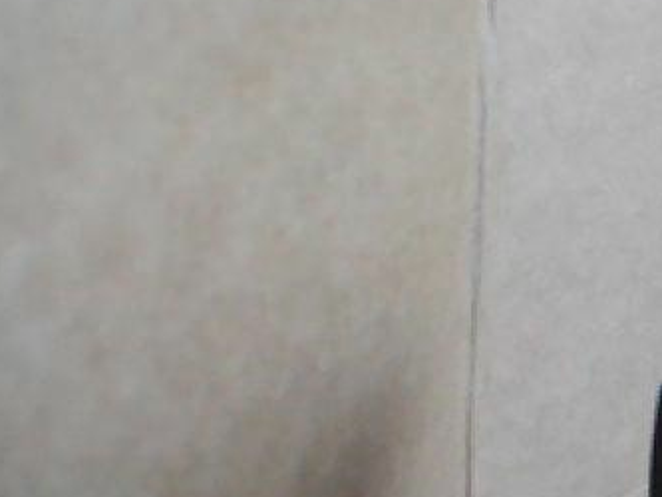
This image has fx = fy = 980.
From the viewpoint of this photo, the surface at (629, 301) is nineteen centimetres away.
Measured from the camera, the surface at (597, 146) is seventeen centimetres away.
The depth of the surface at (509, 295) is seventeen centimetres.
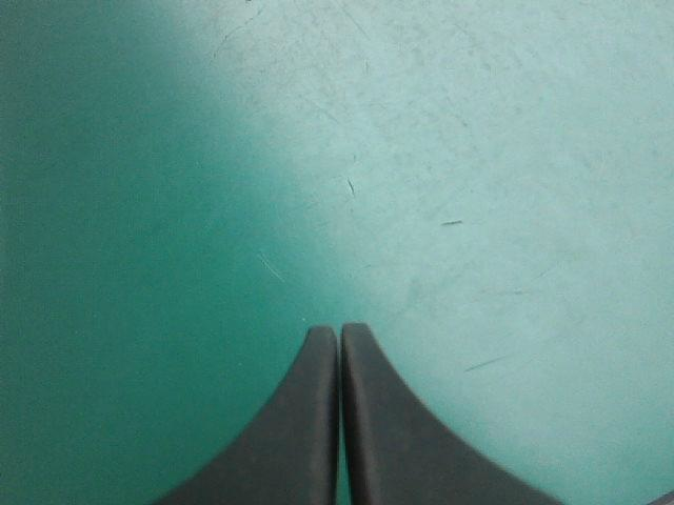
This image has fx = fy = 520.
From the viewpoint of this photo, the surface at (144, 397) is twenty-four centimetres away.
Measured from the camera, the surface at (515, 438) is twenty centimetres away.
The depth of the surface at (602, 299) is twenty-two centimetres.
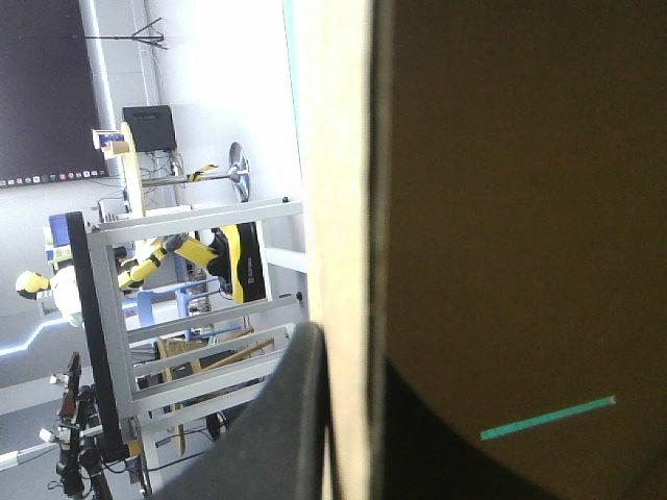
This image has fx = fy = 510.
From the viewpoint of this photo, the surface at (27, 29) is three hundred fifty-seven centimetres away.
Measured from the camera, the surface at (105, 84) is three hundred eighty-two centimetres away.
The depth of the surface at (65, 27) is three hundred sixty-eight centimetres.
